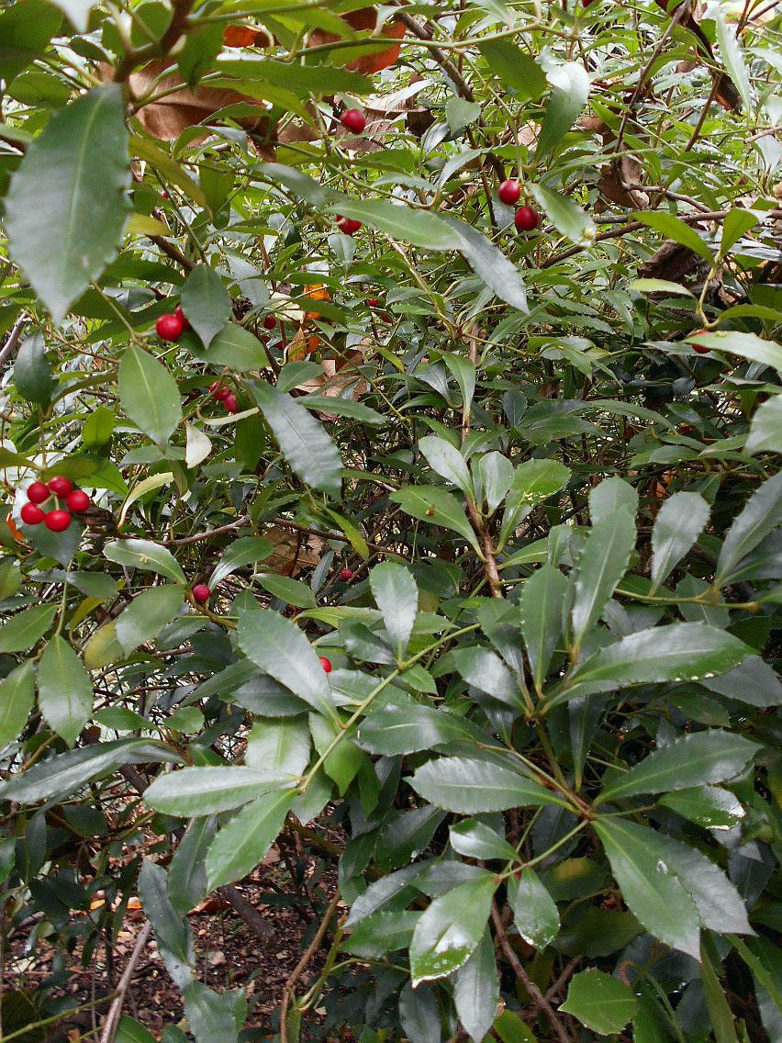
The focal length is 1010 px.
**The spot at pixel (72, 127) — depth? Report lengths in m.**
0.327m

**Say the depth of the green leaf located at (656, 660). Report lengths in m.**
0.375m

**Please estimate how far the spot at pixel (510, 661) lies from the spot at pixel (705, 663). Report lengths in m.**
0.082m

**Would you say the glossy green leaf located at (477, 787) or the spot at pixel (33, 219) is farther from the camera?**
The glossy green leaf located at (477, 787)

